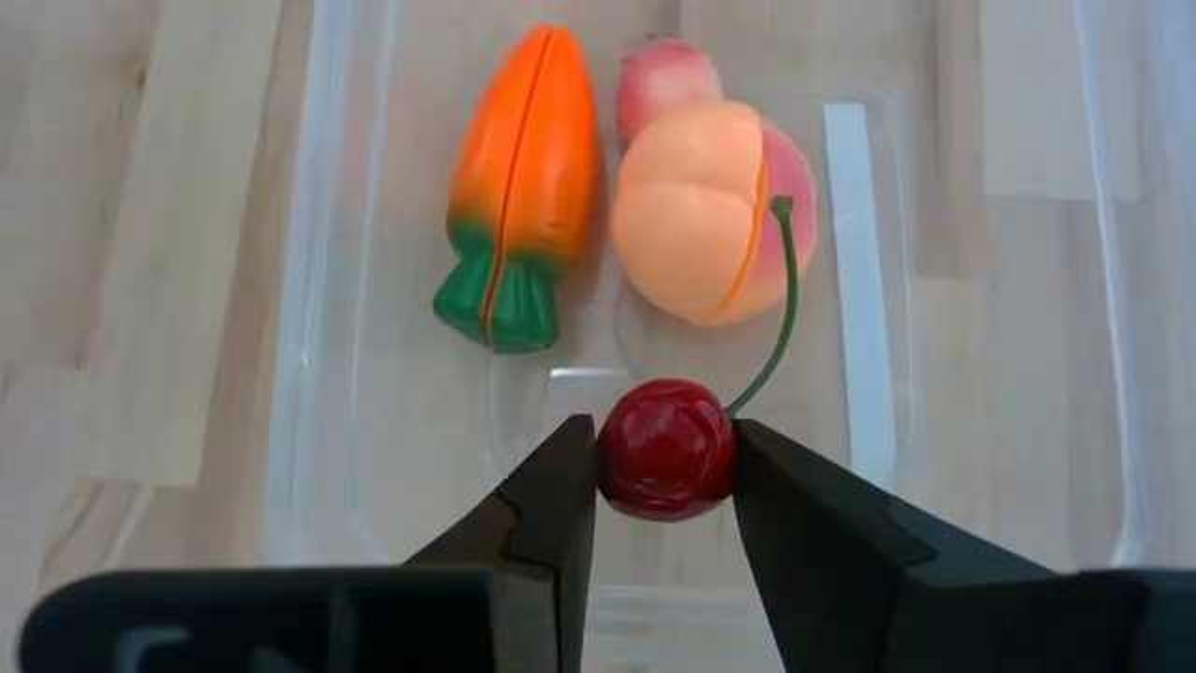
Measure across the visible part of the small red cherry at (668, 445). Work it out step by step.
Real size ≈ 2.3 cm
Edge pixels: (668, 380), (668, 520)
Size in the image = 520 - 380 = 140 px
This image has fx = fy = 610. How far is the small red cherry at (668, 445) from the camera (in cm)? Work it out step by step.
Distance from the camera = focal length × real size / size in the image = 610 × 2.3 / 140 = 10.0 cm
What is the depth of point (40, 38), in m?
0.217
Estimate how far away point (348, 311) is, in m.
0.187
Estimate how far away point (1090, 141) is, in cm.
17.5
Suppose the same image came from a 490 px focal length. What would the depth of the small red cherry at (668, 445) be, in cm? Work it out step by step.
Distance from the camera = focal length × real size / size in the image = 490 × 2.3 / 140 = 8.1 cm
